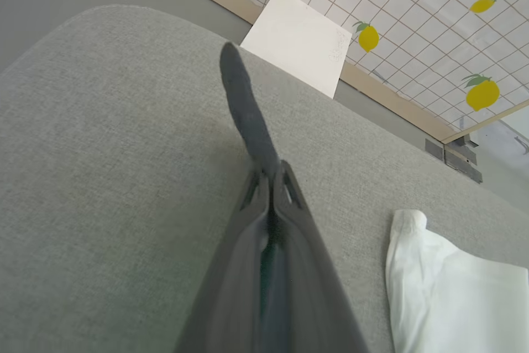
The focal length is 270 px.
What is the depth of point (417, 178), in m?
0.263
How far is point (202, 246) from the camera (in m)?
0.170
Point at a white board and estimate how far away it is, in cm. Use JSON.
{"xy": [298, 40], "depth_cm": 61.5}
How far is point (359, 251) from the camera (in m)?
0.203
